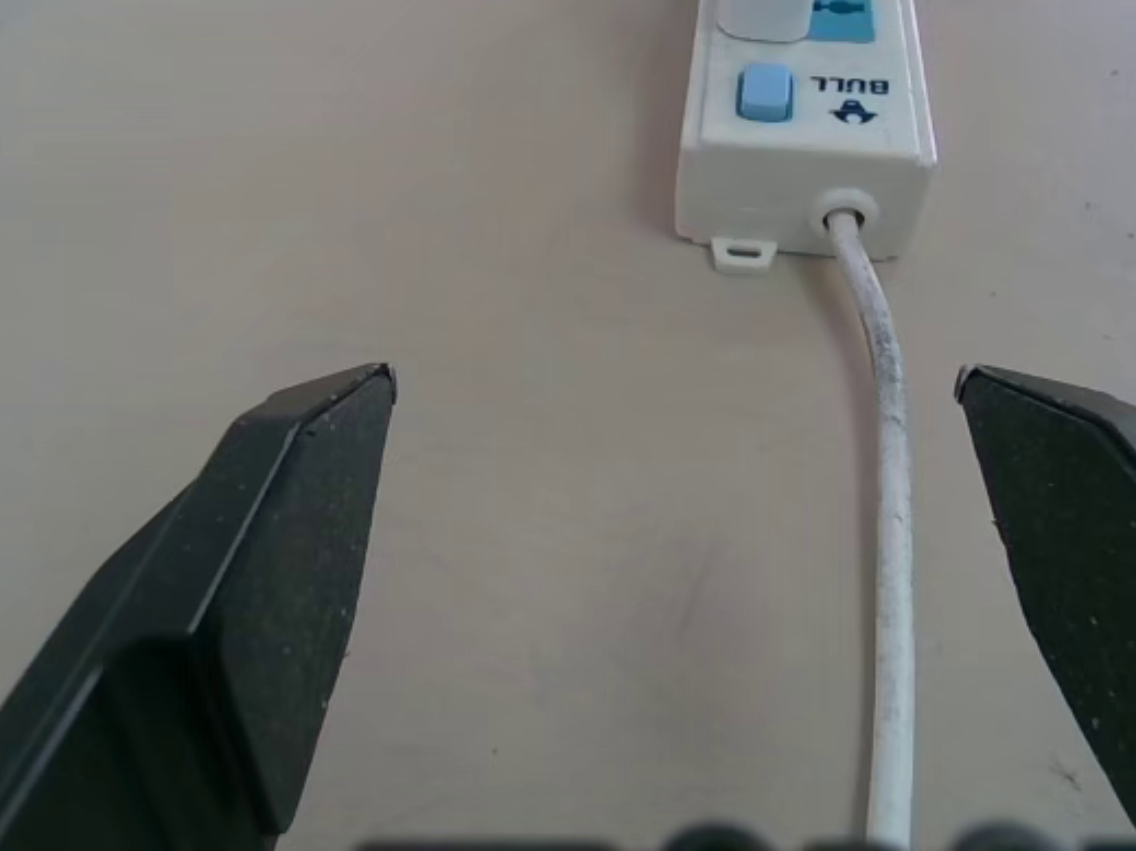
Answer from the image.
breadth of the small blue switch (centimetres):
1.2
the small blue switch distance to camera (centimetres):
19.6
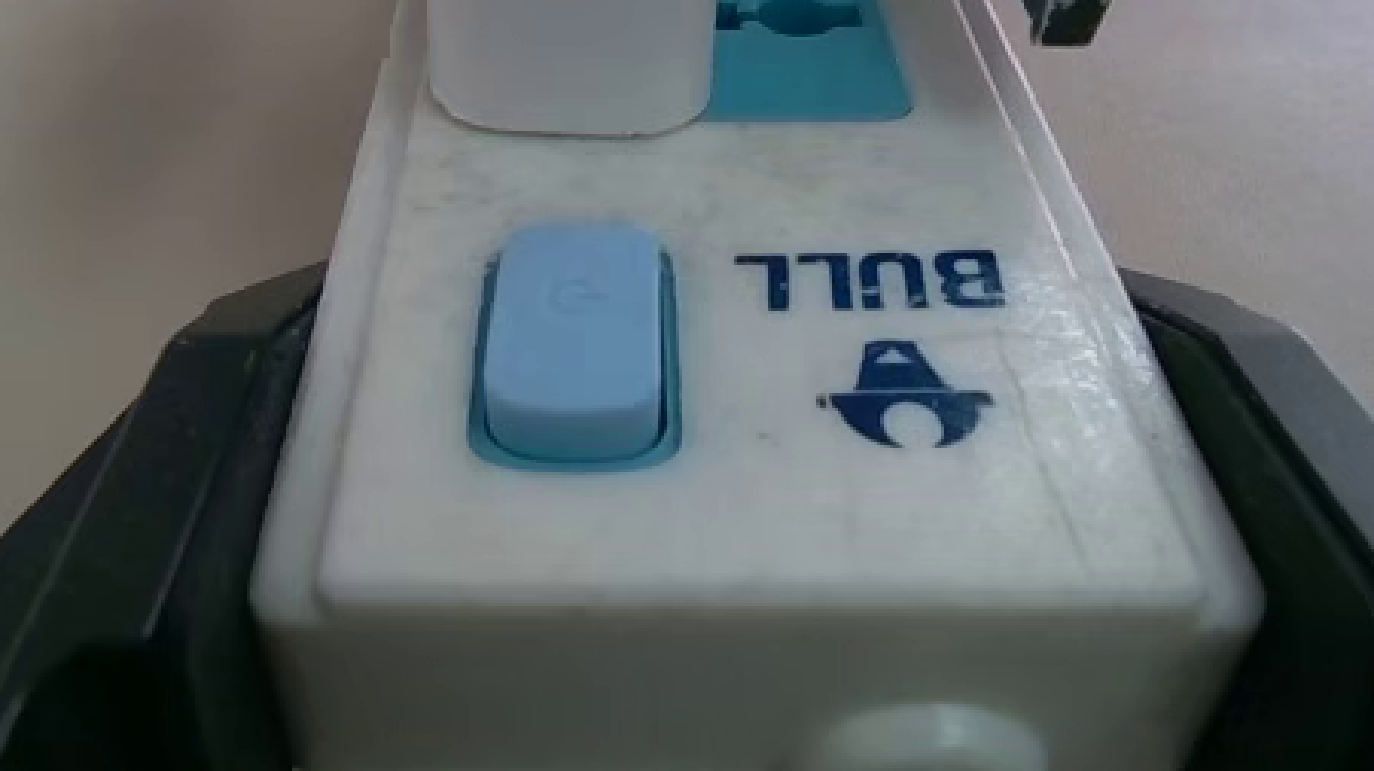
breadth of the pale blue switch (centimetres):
1.1
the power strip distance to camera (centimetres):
7.5
